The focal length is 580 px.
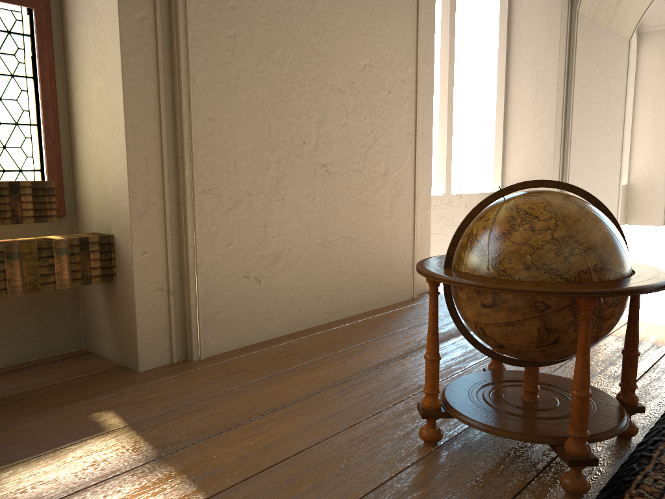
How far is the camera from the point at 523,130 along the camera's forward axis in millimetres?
10179

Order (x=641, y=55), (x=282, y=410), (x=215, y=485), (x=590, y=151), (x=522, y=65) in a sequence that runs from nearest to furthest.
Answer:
1. (x=215, y=485)
2. (x=282, y=410)
3. (x=522, y=65)
4. (x=590, y=151)
5. (x=641, y=55)

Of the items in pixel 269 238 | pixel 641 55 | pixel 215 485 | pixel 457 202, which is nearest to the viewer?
pixel 215 485

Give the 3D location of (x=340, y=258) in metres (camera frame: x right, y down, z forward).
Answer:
(0.08, -0.03, 5.83)

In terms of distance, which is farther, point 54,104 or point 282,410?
point 54,104

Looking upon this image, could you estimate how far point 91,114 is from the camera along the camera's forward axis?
173 inches

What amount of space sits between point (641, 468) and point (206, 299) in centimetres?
320

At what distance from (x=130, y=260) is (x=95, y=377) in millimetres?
898

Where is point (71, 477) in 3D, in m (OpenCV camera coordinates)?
(-1.29, 1.07, 2.84)

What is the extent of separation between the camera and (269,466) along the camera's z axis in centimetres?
294

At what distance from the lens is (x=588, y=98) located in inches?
416

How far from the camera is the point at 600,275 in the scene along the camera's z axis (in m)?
2.66

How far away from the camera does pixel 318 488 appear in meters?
2.75

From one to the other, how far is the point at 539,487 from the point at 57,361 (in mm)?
3712

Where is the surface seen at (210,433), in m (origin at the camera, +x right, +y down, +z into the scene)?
(-0.70, 0.99, 3.32)

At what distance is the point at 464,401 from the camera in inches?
124

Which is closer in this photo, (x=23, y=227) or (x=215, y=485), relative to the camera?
(x=215, y=485)

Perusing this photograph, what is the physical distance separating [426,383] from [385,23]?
425cm

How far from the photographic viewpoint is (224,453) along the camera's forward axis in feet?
10.1

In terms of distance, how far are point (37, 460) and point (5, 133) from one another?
257cm

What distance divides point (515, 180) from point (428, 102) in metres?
4.13

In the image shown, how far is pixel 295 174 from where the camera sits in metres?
5.25

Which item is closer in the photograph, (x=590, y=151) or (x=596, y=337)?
(x=596, y=337)
